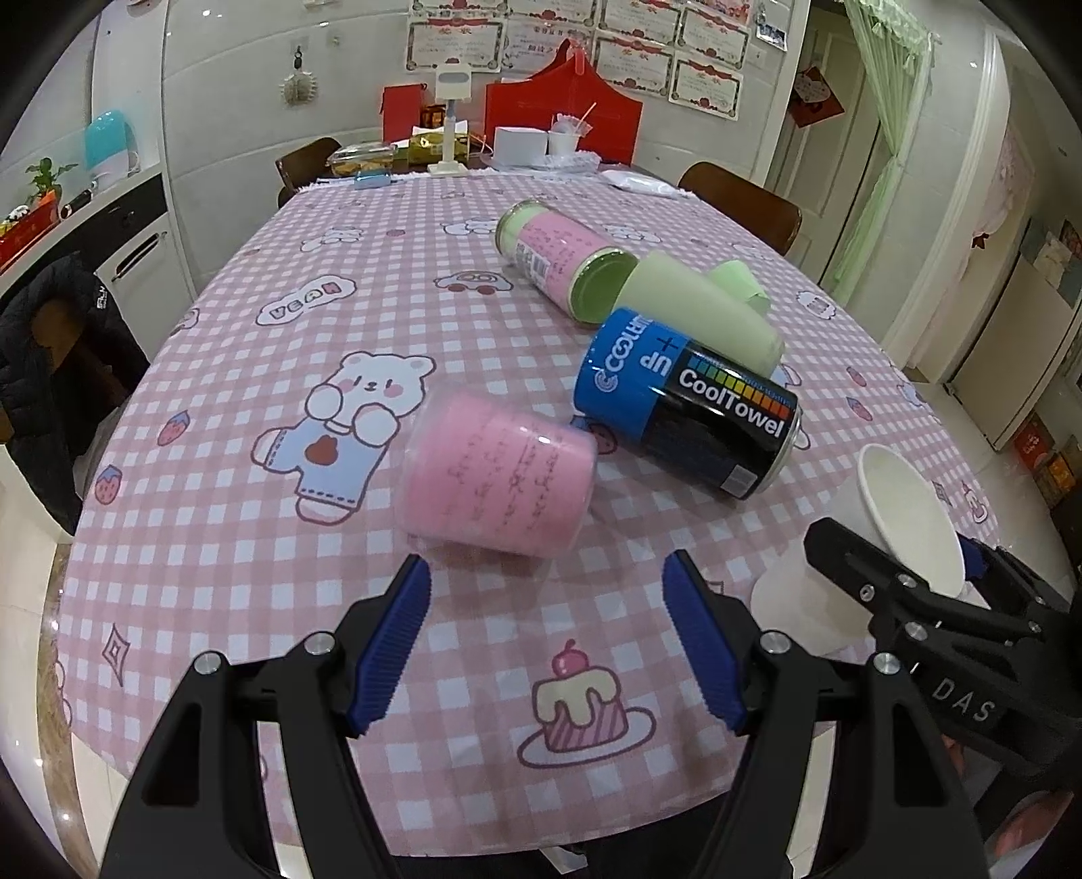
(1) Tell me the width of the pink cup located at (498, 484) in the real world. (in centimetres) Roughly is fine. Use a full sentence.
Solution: The breadth of the pink cup located at (498, 484) is about 7 cm.
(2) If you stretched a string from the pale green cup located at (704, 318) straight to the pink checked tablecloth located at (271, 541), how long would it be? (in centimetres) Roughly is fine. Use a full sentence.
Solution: The distance separating the pale green cup located at (704, 318) and the pink checked tablecloth located at (271, 541) is roughly 26 cm.
